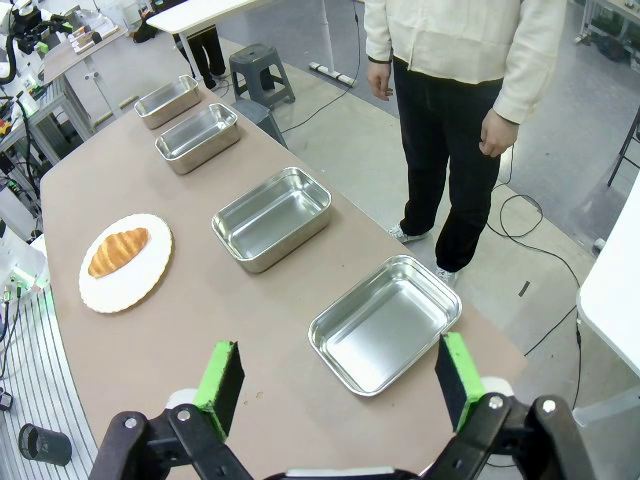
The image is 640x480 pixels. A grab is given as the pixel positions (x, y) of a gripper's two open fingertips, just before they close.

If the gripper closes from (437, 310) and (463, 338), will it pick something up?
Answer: No

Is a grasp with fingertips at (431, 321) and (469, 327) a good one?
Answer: Yes

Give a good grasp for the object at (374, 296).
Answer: [[409, 341], [436, 367]]

